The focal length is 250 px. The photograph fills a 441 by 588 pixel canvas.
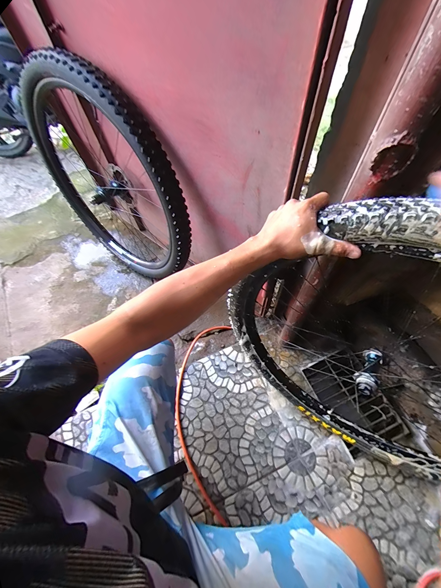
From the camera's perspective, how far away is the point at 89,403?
851 millimetres

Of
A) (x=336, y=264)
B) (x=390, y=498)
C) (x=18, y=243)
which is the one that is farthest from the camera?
(x=18, y=243)

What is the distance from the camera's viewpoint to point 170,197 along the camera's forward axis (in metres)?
0.630

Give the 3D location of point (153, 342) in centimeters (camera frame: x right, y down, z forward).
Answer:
(-9.9, 7.2, 36.7)

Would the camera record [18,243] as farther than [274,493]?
Yes

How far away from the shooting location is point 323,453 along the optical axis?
756mm

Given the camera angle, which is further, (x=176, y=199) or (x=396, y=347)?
(x=396, y=347)

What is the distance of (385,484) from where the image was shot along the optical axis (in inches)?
28.16

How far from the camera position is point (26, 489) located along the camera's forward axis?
0.189 meters

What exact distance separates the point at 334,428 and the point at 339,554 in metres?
0.339

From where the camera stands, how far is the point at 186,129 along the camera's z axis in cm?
55.4

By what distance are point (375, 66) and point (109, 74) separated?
0.522m

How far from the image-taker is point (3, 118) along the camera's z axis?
1.328 meters

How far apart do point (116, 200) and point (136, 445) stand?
0.794m

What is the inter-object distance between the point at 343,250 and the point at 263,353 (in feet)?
1.510

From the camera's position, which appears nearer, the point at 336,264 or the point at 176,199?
the point at 336,264

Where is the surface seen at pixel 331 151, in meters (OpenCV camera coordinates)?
(0.204, -0.261, 0.453)

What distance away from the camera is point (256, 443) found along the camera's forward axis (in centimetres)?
77.1

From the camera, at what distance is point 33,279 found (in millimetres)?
1134

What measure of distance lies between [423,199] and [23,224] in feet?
5.356

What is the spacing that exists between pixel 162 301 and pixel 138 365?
0.297m

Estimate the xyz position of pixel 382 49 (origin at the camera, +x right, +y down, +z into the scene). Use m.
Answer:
(0.208, -0.314, 0.318)

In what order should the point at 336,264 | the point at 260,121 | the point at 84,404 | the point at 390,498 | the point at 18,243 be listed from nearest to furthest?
1. the point at 260,121
2. the point at 336,264
3. the point at 390,498
4. the point at 84,404
5. the point at 18,243
